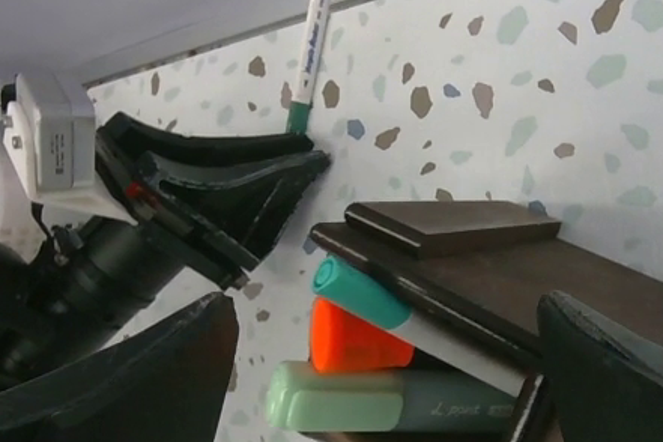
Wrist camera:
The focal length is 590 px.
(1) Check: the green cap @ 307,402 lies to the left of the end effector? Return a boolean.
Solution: true
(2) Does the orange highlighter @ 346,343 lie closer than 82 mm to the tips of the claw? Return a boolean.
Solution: true
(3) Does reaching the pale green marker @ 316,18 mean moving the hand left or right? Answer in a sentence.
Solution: To reach the pale green marker @ 316,18, the hand has to go left.
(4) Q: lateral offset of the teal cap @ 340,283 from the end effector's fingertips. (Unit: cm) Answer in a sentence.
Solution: Measured left/right from the fingertips, the teal cap @ 340,283 sits 1.3 cm to the left.
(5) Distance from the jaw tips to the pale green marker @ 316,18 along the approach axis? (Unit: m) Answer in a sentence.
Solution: In the pointing direction, the distance still to close between the jaws and the pale green marker @ 316,18 is 0.283 m.
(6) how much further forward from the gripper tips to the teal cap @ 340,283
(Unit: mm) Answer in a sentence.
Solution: Along the tool axis, the teal cap @ 340,283 sits beyond the tool tip by 18 mm.
